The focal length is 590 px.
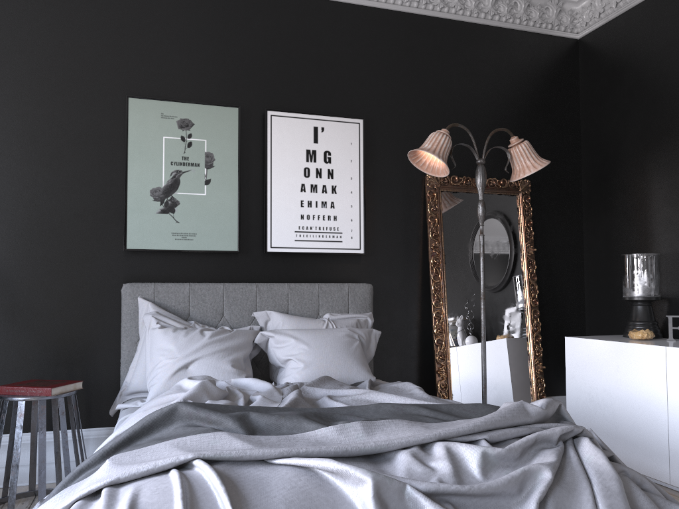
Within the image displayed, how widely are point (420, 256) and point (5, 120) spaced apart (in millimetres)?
3112

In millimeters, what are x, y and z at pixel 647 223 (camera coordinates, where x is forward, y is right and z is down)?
(4586, 2403, -332)

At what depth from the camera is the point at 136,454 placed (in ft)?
6.32

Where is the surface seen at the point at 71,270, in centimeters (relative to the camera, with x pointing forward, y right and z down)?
(395, -180, 3)

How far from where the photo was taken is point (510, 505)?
1.84m

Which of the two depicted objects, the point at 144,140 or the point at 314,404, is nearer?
the point at 314,404

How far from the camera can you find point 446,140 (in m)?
4.02

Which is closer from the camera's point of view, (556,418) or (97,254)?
(556,418)

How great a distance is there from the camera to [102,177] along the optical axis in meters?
4.03

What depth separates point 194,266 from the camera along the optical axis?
4195 millimetres

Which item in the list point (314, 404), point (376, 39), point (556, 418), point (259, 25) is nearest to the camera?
point (556, 418)

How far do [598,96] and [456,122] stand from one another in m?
1.31

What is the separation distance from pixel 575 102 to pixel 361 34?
2081 millimetres

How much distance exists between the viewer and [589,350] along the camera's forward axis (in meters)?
4.25

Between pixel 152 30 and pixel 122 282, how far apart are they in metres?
1.80

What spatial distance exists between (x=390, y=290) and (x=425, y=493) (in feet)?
9.62

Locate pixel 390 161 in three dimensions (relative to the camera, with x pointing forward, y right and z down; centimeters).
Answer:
(471, 41, -84)

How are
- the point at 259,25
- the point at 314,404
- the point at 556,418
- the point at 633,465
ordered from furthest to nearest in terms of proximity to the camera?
1. the point at 259,25
2. the point at 633,465
3. the point at 314,404
4. the point at 556,418

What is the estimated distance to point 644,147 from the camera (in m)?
4.62

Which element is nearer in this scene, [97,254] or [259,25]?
[97,254]

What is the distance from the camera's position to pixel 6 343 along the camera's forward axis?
12.5 ft

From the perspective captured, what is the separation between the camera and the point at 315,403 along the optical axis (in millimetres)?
2850

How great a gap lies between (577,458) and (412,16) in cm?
392
